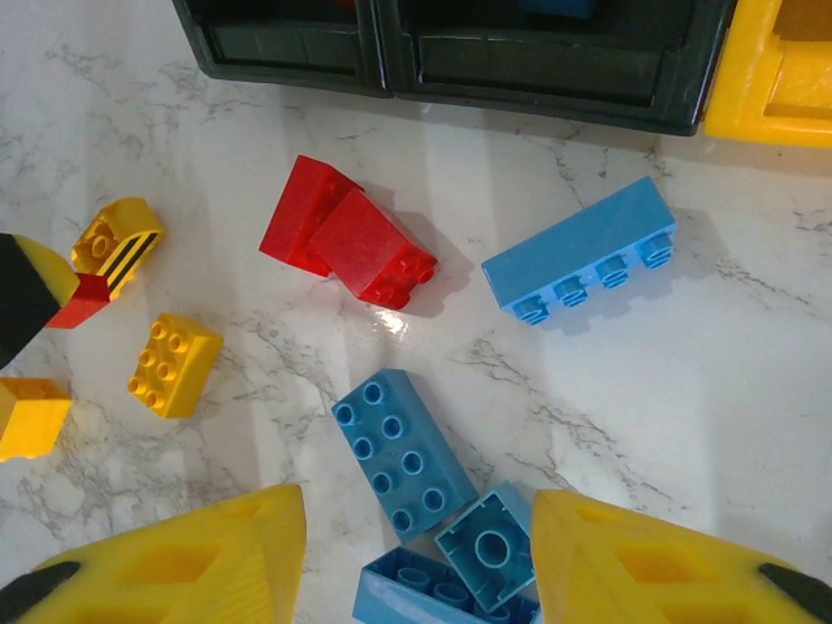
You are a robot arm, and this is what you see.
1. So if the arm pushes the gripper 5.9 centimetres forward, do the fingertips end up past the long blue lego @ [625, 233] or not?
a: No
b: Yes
a
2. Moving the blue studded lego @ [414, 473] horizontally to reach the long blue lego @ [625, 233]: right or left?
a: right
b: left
a
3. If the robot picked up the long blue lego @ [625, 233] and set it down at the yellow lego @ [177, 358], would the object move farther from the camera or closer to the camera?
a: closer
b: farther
b
